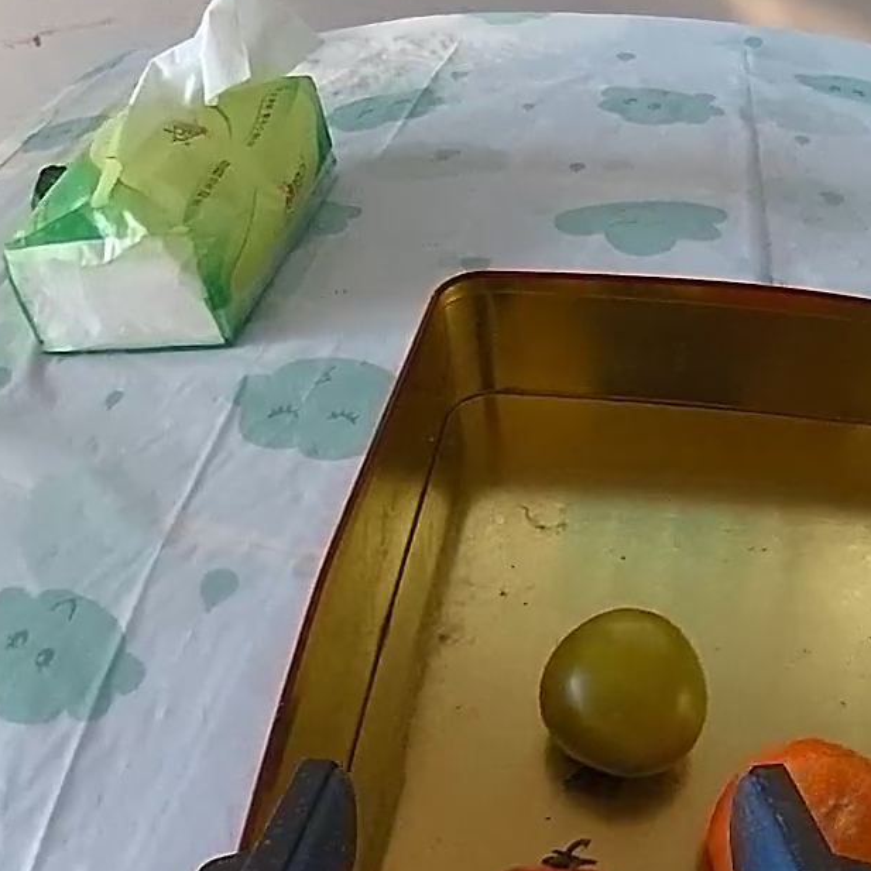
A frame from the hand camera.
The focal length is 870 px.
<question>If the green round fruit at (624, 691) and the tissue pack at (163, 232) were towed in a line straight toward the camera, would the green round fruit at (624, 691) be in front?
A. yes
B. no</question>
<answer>A. yes</answer>
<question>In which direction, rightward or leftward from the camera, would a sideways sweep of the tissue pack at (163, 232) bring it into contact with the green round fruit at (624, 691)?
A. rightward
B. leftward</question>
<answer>A. rightward</answer>
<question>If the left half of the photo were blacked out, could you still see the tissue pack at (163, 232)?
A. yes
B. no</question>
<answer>B. no</answer>
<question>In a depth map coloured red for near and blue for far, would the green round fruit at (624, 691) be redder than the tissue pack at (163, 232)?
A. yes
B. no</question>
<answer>A. yes</answer>
